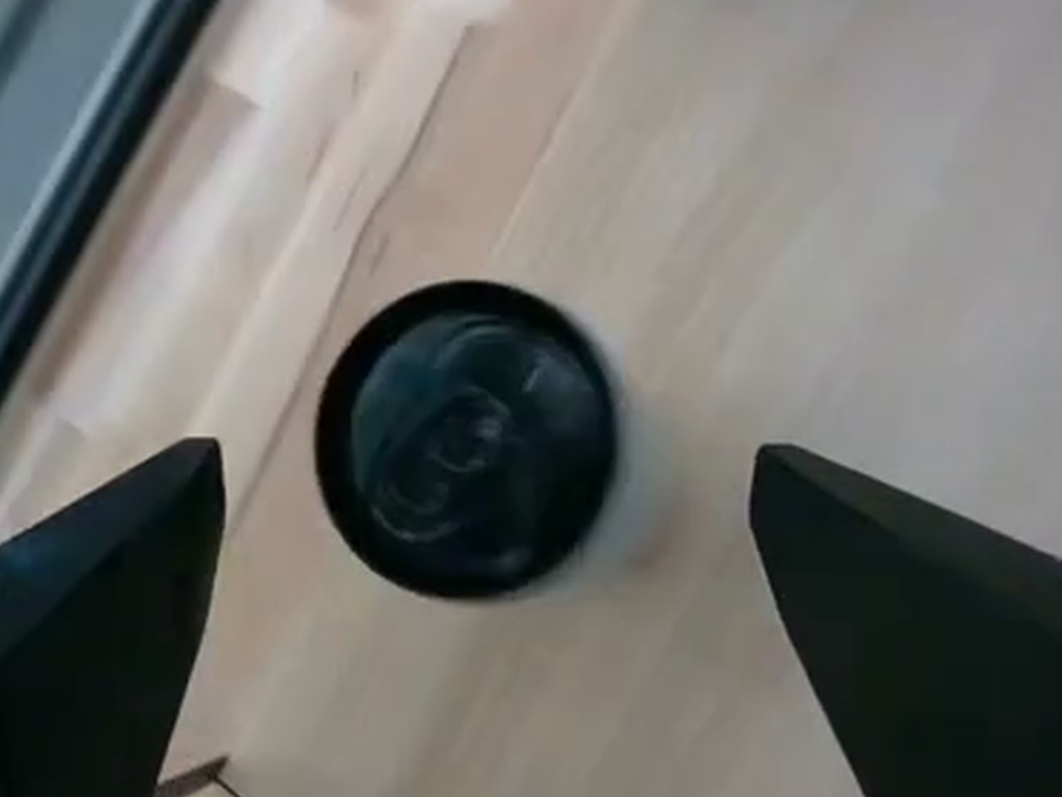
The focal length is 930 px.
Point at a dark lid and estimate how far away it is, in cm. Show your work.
Position in the image: (469, 424)
Edges: (466, 284), (466, 595)
Apparent span = 595 - 284 = 311 px
True span: about 5.4 cm
Depth = focal length * true span / apparent span = 930 * 5.4 / 311 = 16.1 cm
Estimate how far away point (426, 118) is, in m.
0.398
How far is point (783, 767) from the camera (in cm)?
26.6
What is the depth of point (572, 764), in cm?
28.4
